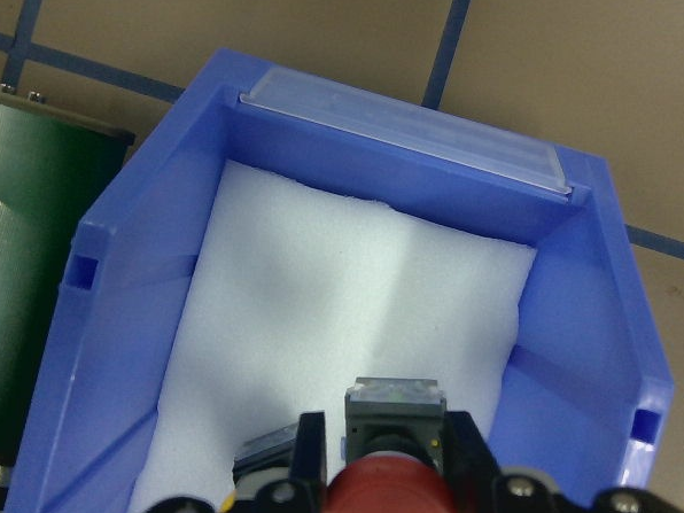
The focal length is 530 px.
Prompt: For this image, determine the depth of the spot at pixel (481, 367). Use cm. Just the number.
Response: 28.1

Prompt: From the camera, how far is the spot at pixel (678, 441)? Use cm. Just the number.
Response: 31.3

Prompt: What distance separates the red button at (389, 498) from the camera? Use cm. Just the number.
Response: 12.8

